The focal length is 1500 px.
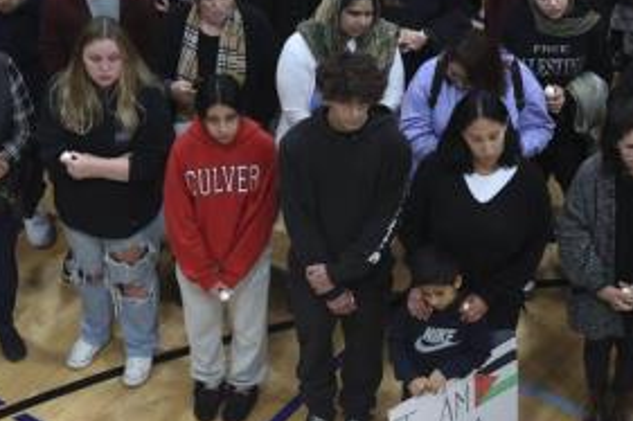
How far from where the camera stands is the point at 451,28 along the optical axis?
6.44m

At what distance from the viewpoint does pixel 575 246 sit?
5636 millimetres

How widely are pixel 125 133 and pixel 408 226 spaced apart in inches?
46.0

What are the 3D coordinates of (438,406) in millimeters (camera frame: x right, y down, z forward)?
(441, 711, 5461)

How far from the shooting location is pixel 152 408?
630cm

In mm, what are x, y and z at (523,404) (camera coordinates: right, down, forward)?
(873, 815, 6341)

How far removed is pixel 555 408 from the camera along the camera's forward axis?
6304mm

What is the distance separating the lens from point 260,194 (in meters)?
5.73

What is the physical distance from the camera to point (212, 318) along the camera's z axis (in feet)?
19.8

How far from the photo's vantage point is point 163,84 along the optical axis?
619 cm

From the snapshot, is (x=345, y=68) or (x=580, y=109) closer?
(x=345, y=68)

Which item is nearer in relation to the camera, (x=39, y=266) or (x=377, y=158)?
(x=377, y=158)

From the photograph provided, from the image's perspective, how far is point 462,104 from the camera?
17.5ft

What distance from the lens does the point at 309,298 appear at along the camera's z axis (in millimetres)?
5772

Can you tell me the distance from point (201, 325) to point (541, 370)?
1539 millimetres

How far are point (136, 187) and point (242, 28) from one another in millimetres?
807

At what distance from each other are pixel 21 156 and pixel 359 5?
1.52 metres

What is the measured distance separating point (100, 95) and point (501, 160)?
1582mm

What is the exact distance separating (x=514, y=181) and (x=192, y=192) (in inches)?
48.0

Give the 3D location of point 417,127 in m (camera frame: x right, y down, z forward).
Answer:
(0.40, -0.33, 5.94)
